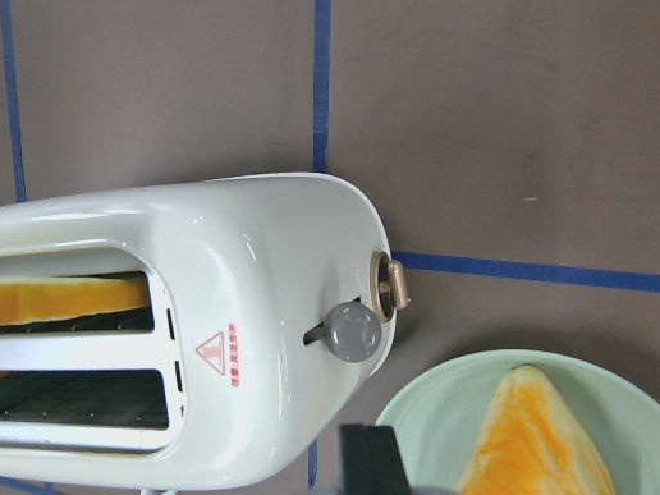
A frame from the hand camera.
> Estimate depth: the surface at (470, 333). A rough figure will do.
From the lens, the surface at (470, 333) is about 363 millimeters away.
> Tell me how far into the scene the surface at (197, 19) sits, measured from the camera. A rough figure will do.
The estimated depth of the surface at (197, 19) from the camera is 377 millimeters.
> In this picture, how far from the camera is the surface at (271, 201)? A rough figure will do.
The camera is separated from the surface at (271, 201) by 247 millimeters.
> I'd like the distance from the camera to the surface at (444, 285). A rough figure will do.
The depth of the surface at (444, 285) is 362 millimeters.
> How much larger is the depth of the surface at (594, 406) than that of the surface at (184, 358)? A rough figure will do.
With the surface at (184, 358) set to zero depth, the surface at (594, 406) sits at 109 millimeters.
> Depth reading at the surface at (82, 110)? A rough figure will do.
The camera sees the surface at (82, 110) at a depth of 420 millimeters.
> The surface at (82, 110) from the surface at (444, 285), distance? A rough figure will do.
Straight-line distance, the surface at (82, 110) to the surface at (444, 285): 281 millimeters.
